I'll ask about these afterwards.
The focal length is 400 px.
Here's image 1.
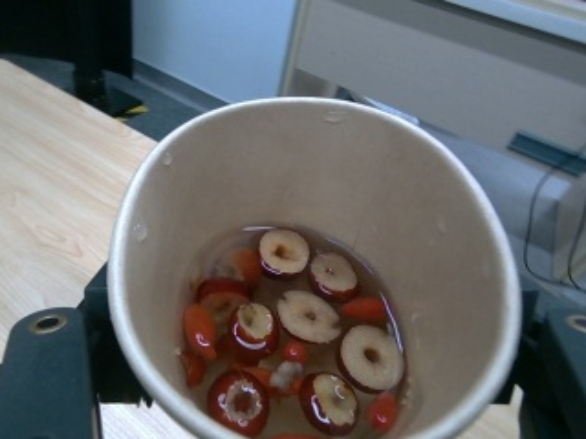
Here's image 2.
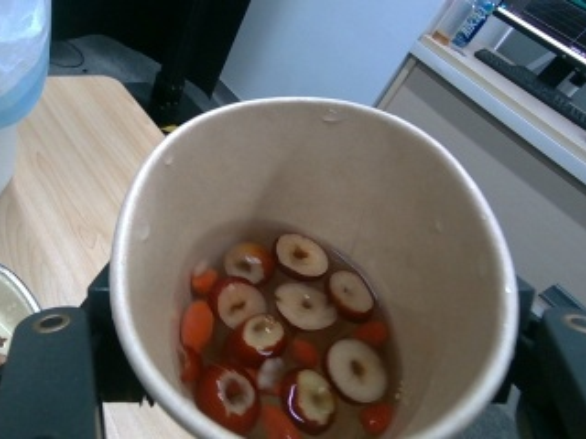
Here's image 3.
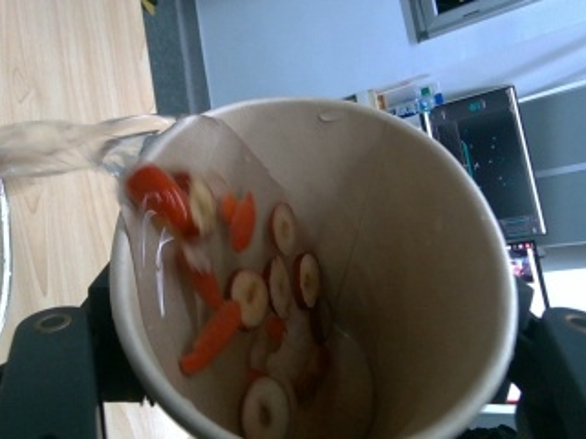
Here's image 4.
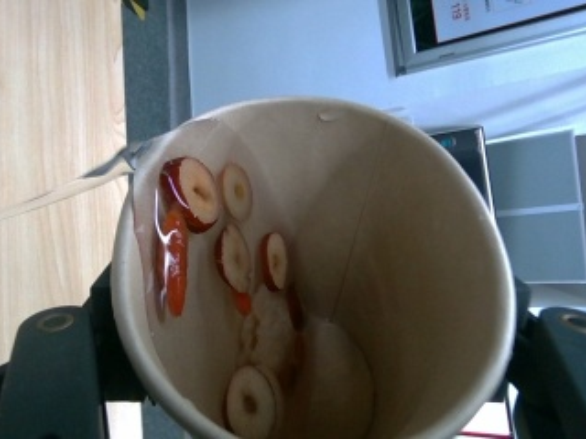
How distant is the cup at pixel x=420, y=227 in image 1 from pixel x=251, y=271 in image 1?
4.8 cm
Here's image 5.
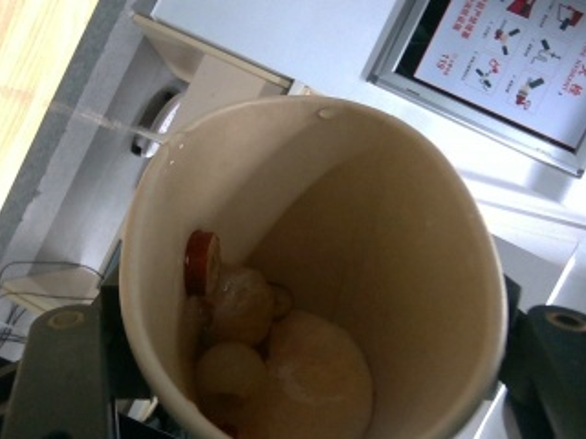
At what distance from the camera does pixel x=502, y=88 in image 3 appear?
163.5 cm
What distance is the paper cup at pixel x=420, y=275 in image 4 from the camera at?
9.8 cm
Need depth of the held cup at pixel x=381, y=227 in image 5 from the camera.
11.7 cm
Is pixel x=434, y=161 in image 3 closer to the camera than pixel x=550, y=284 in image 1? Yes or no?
yes
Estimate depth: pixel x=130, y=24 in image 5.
143.1 cm
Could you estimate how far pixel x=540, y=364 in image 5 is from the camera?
6.5 cm
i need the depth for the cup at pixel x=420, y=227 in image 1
10.0 cm
